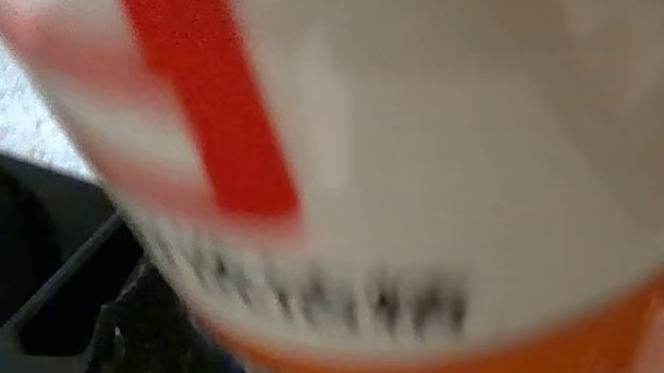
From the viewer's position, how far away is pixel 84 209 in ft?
0.77

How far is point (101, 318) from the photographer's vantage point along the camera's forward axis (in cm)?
8.5

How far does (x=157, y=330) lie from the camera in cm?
9.5

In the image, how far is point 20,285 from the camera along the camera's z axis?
21.8 centimetres

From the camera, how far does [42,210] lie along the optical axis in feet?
0.78

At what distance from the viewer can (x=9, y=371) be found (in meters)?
0.08

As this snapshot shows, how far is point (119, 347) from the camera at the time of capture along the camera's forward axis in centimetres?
8.5

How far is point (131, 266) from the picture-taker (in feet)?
0.32
